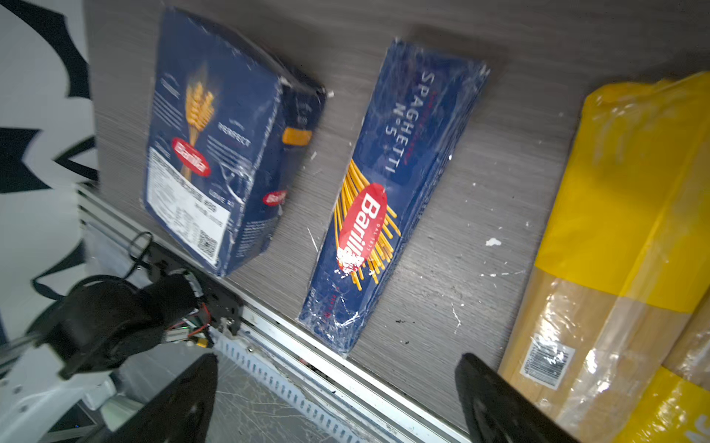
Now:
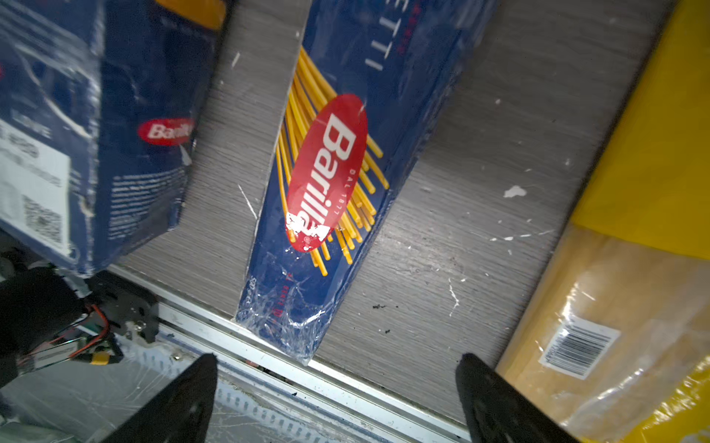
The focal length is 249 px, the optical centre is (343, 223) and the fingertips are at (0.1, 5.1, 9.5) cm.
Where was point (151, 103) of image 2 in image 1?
[271, 185]
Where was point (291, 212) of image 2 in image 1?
[340, 247]
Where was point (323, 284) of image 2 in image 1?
[358, 296]
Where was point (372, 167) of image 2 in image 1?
[390, 223]
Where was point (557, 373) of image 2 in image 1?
[535, 383]
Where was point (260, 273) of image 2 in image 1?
[319, 285]
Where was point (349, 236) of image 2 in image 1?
[376, 265]
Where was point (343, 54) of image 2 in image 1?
[373, 164]
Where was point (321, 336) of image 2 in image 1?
[356, 336]
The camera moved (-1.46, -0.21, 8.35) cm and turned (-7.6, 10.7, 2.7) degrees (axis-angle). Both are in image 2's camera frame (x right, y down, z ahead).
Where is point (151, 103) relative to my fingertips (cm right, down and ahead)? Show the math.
Match in image 1: (271, 185)
Lens distortion: small
Without the rotation = (271, 185) rotated by (7.6, -10.7, -2.7) degrees = (211, 151)
Disparity in x = 211 - 151 = 60 px
Pixels from centre = 211 - 343 = -132 px
Depth = (focal length × move right - pixels from centre × move ahead) / disparity = (249 × (-1.46) - (-132) × 8.35) / 60 = (-363.54 - (-1102.2)) / 60 = 738.66 / 60 = 12.3 cm
Right of the camera ≈ -9.5 cm
Down from the camera ≈ -5.5 cm
From the fingertips = (right, down, depth) - fingertips = (-9.5, -5.5, 12.3) - (0.1, 5.1, 9.5) = (-9.6, -10.6, 2.8) cm
Would the fingertips close on that exact spot? no
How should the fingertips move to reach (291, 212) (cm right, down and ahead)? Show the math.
Match in image 1: (340, 247)
Lens distortion: small
Without the rotation = (340, 247) rotated by (7.6, -10.7, -2.7) degrees = (293, 215)
Disparity in y = 215 - 212 = 3 px, too small to triangulate
Depth by eye ≈ 13.7 cm
Right of the camera = (x - centre x) × depth / focal length = (291 - 343) × 13.7 / 249 = -2.9 cm
Down from the camera = (y - centre y) × depth / focal length = (212 - 223) × 13.7 / 249 = -0.6 cm
From the fingertips = (right, down, depth) - fingertips = (-2.9, -0.6, 13.7) - (0.1, 5.1, 9.5) = (-3.0, -5.7, 4.2) cm
Would the fingertips close on that exact spot? no
